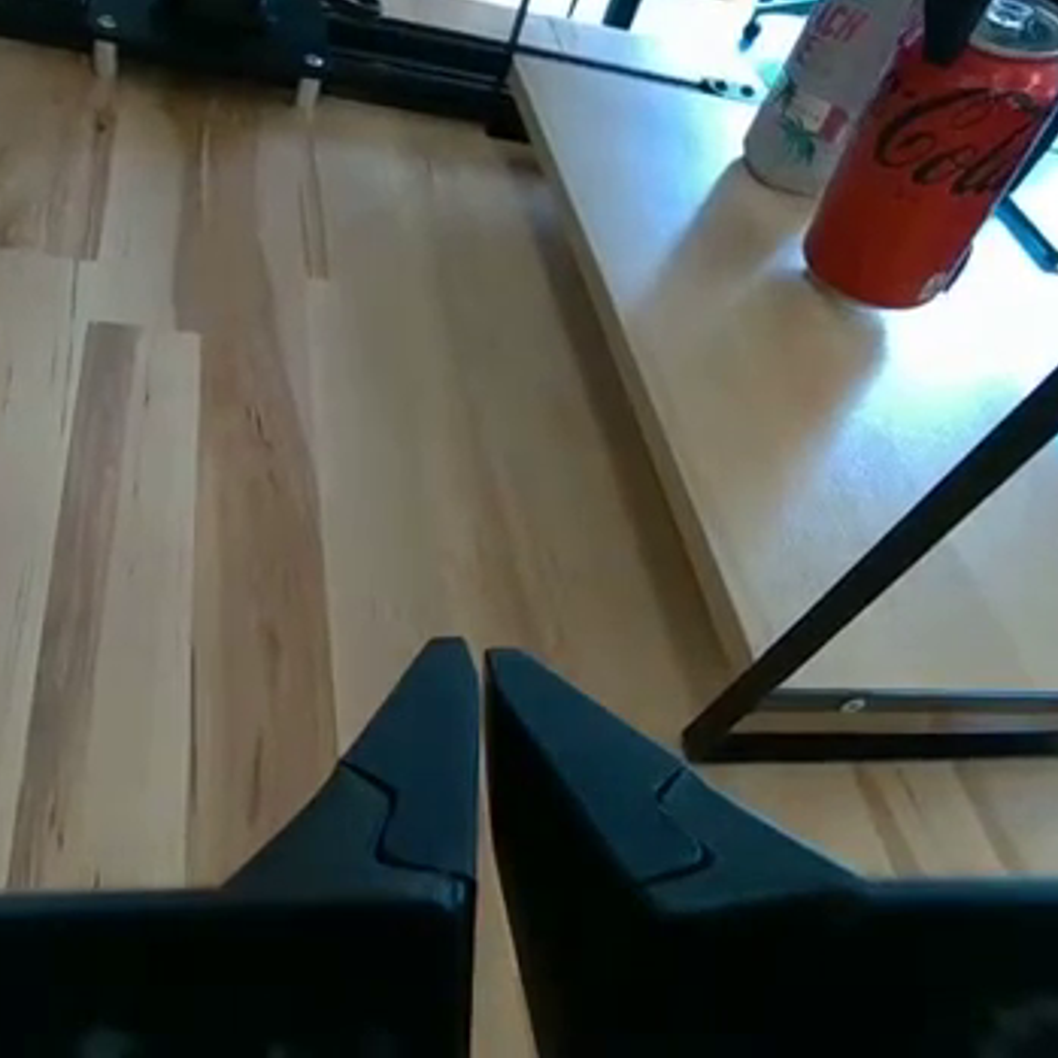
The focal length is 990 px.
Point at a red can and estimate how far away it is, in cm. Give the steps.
Location: (950, 122)
Edge pixels: (870, 106), (1007, 183)
Size in pixels = sqrt((1007 - 870)**2 + (183 - 106)**2) = 157 px
Real size ~ 6.5 cm
Depth = focal length * real size / size in pixels = 990 * 6.5 / 157 = 41.0 cm
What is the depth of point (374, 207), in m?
0.494
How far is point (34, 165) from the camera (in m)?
0.446
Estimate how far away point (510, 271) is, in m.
0.485
